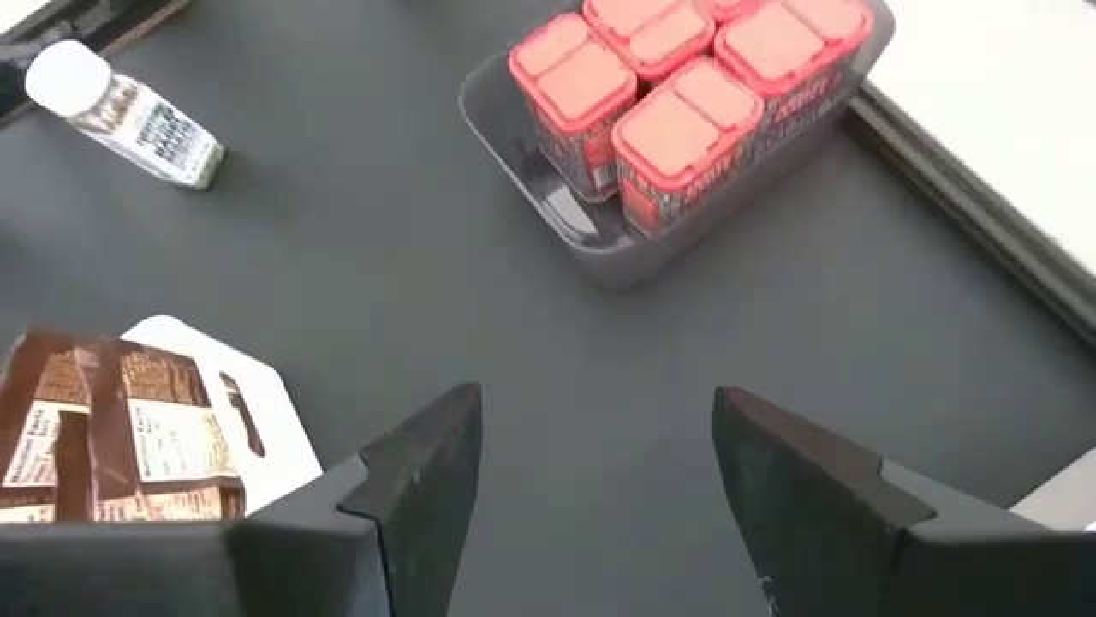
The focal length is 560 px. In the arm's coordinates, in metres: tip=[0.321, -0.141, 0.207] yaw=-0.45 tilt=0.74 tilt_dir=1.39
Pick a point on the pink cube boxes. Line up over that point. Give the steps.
Pink cube boxes: pixel (687, 103)
Going straight down, the gripper lands at: (661, 472)
Offset right in the image ≈ 0.027 m
Offset up in the image ≈ 0.164 m
Image right, in the arm's axes = (cos(yaw), sin(yaw)) = (cos(-0.45), sin(-0.45)) = (0.900, -0.435)
Image up, in the arm's axes = (-sin(yaw), cos(yaw)) = (0.435, 0.900)
Move = offset right * image right + offset up * image up = 0.027 * (0.900, -0.435) + 0.164 * (0.435, 0.900) = (0.096, 0.136) m
Target = tip + move = (0.321, -0.141) + (0.096, 0.136) = (0.417, -0.005) m
Length of the move = sqrt(0.096^2 + 0.136^2) = 0.166 m
Lined up before moving (within 0.02 m)? 0.166 >= 0.02, so no
